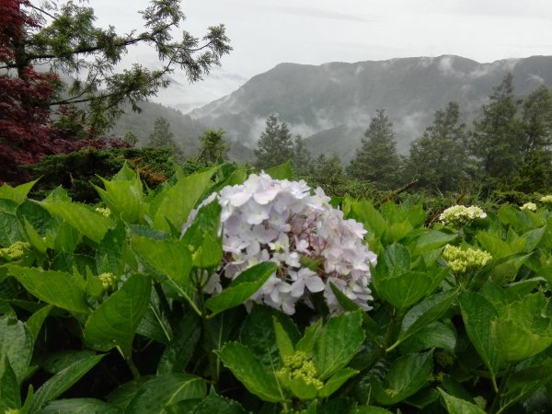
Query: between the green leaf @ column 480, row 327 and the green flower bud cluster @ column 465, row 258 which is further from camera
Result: green flower bud cluster
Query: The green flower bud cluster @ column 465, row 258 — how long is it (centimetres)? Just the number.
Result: 6.8
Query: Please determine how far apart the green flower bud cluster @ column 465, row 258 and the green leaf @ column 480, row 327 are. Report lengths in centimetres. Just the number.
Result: 21.1
